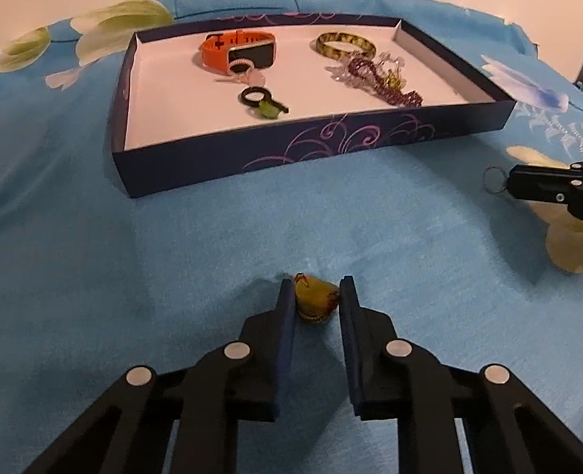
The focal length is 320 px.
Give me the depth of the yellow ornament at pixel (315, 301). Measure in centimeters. Maybe 12.3 cm.
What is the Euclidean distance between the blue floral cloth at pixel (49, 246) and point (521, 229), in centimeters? Roughly 27.3 cm.
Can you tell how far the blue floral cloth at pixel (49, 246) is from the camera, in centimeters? Approximately 13.5 cm.
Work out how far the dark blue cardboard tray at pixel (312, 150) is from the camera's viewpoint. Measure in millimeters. The camera is 178 mm from the dark blue cardboard tray at pixel (312, 150).
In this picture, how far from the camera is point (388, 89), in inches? Around 9.1 in.
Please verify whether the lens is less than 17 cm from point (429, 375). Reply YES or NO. YES.
